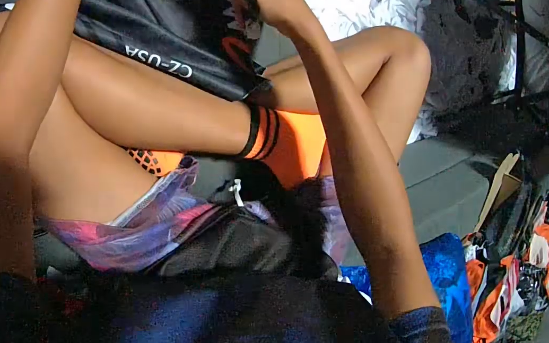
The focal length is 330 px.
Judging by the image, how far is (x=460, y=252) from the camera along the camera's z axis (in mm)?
651

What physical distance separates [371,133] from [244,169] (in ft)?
0.656

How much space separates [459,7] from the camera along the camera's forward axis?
0.969 metres

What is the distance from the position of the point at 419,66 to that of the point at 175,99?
36.3cm

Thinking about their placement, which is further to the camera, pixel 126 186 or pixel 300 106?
pixel 300 106

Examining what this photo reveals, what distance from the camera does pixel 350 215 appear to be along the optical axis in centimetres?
33.4

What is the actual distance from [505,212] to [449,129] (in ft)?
1.415

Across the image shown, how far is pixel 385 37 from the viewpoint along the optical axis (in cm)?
44.4

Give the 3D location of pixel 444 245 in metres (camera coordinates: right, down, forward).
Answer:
(0.389, 0.174, 0.653)

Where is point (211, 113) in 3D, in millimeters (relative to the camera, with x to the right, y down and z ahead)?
(-73, -67, 372)

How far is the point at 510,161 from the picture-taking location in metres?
0.745

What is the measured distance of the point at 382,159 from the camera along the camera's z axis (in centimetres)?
30.8

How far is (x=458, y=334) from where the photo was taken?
53.3 cm

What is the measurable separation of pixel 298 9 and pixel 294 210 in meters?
0.269

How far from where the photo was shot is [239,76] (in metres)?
0.385

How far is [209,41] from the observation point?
36.4 cm

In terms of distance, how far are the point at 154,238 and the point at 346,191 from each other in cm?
22.3

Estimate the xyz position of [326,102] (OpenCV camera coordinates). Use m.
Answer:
(0.053, -0.067, 0.318)

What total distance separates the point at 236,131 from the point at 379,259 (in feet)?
0.726
